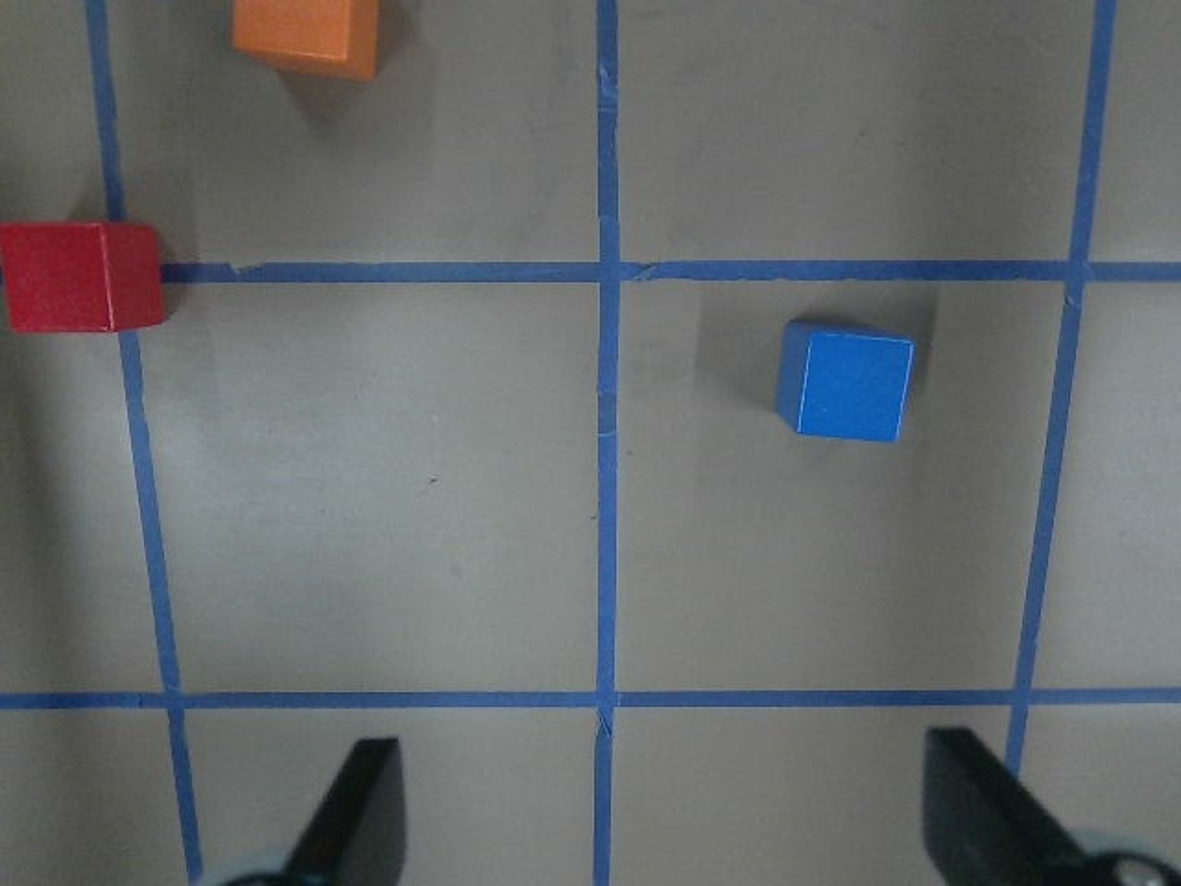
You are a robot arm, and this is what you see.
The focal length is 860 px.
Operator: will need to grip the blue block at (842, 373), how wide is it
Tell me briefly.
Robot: About 60 mm across.
